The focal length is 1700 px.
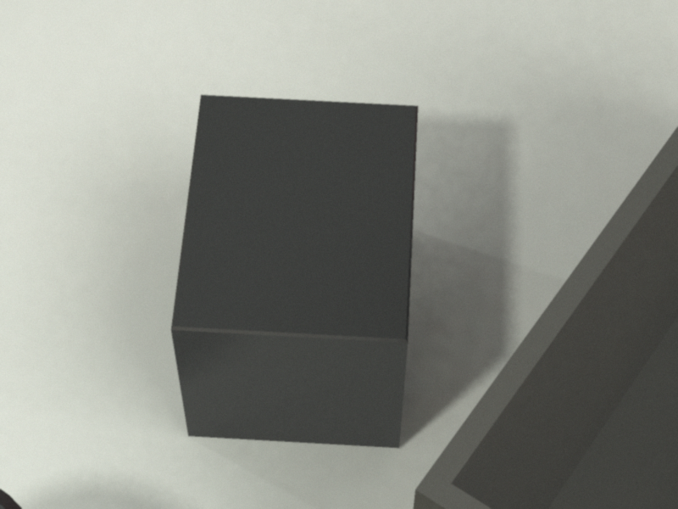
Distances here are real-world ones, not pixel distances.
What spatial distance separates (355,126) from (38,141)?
150 mm

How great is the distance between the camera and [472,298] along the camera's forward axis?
0.614 metres

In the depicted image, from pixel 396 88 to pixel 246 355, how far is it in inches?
6.72

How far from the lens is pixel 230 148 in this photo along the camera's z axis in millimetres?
554

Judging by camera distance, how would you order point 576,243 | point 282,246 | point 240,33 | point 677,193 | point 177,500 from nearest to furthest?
1. point 677,193
2. point 282,246
3. point 177,500
4. point 576,243
5. point 240,33

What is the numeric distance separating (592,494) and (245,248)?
5.73 inches

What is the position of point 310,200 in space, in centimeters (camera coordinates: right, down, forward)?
(-0.9, -1.7, 54.4)

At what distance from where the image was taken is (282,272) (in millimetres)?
530

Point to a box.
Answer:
(297, 271)

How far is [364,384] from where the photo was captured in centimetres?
54.3

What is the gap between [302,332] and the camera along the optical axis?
518 mm

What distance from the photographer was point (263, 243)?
0.535m

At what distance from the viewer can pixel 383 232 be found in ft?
1.763

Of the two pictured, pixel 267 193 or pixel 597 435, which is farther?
pixel 597 435

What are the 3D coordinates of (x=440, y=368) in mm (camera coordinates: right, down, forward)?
(36, 40, 599)

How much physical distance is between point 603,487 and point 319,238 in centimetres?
13.1

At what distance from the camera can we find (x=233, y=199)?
21.40 inches

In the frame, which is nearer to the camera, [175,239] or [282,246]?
[282,246]
